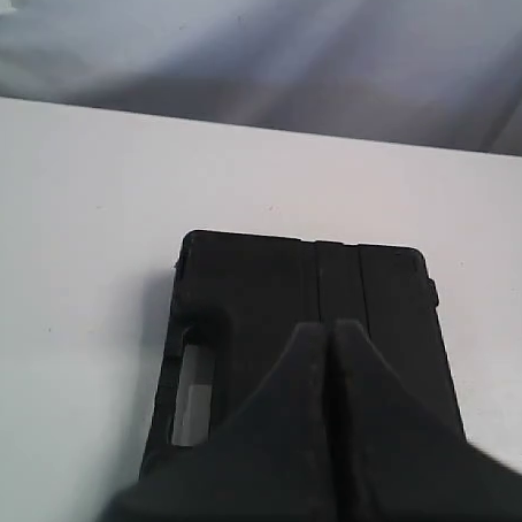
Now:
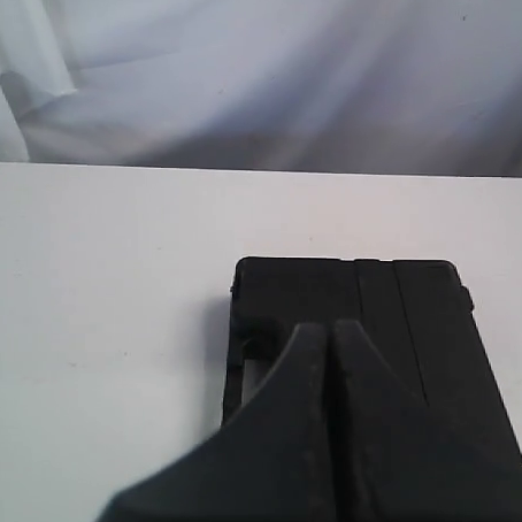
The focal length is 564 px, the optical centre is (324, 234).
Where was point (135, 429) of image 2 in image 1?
[54, 419]
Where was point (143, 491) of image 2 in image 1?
on the gripper
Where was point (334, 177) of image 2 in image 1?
[301, 139]
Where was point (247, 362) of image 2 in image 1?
[188, 350]
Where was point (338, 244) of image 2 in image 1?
[300, 216]
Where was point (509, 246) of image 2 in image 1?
[481, 232]
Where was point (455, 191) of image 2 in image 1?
[430, 165]
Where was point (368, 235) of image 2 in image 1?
[333, 208]
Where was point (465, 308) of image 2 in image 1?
[429, 304]
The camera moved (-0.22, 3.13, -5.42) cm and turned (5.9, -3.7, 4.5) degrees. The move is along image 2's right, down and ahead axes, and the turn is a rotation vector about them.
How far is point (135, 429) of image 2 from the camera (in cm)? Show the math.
In image 1: (54, 419)
Lens distortion: small
Without the rotation = (54, 419) rotated by (-5.9, 3.7, -4.5) degrees = (105, 499)
Disparity in y = 499 - 429 = 70 px
Pixels from centre = 499 - 234 = 265 px
Depth = (focal length · move down - pixels from centre · move ahead) / disparity = (564 · 3.13 - 265 · (-5.42)) / 70 = (1765.32 - (-1436.3)) / 70 = 3201.62 / 70 = 45.7 cm
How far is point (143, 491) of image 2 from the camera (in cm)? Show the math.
In image 1: it moves with the camera, so can't triangulate
Depth by eye ≈ 5.8 cm
